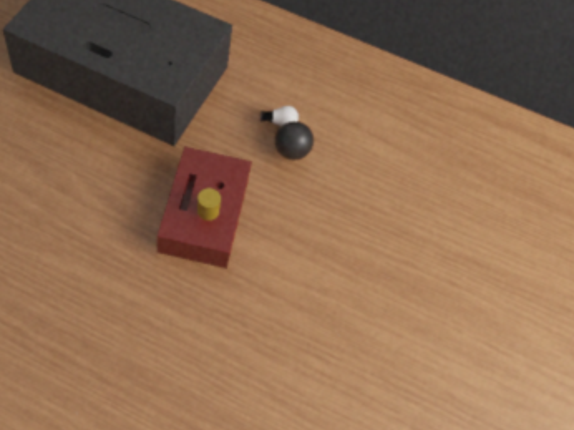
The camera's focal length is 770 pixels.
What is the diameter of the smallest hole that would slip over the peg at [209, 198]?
approx. 0.022 metres

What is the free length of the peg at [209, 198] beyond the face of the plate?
approx. 0.024 metres

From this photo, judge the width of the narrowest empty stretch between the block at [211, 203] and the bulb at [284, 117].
approx. 0.071 metres

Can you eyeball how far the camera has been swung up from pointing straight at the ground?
approx. 31°

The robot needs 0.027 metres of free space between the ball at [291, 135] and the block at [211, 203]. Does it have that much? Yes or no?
yes

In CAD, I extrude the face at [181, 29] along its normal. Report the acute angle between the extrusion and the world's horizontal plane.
approx. 90°

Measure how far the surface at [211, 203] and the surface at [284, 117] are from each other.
approx. 0.163 metres

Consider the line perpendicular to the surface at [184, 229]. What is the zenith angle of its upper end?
approx. 0°

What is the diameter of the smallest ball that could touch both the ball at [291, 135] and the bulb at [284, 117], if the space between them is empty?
approx. 0.006 metres

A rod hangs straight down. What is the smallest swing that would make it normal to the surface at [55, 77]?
approx. 90°

